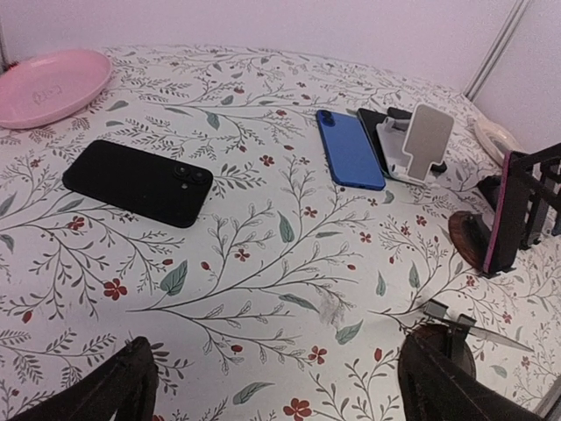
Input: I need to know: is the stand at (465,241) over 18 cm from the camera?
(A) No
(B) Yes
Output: (B)
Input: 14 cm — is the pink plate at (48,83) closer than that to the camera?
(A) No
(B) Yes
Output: (A)
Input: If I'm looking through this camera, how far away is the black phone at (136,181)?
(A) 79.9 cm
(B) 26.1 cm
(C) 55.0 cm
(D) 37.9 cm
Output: (B)
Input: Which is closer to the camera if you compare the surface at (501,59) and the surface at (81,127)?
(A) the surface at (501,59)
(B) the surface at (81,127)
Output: (B)
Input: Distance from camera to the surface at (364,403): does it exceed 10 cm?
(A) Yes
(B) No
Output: (A)
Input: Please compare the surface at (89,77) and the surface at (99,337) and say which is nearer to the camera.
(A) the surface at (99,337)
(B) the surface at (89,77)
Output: (A)
